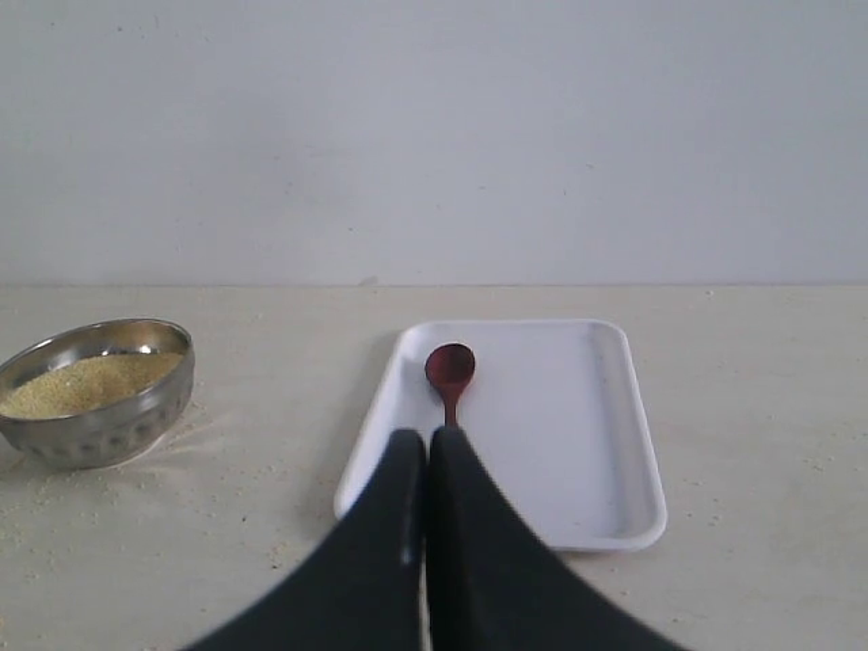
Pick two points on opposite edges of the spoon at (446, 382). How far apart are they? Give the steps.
Real span ≈ 3.4 cm
Edge pixels: (426, 375), (465, 389)
Span in the image = √((465 − 426)² + (389 − 375)²) = 41 px
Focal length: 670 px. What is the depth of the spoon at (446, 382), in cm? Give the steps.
Distance from the camera = focal length × real span ÷ span in the image = 670 × 3.4 ÷ 41 = 55.6 cm
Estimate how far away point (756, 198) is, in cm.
60.8
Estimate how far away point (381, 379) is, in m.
0.539
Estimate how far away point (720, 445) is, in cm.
44.7
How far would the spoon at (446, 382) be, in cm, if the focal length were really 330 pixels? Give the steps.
Distance from the camera = focal length × real span ÷ span in the image = 330 × 3.4 ÷ 41 = 27.4 cm
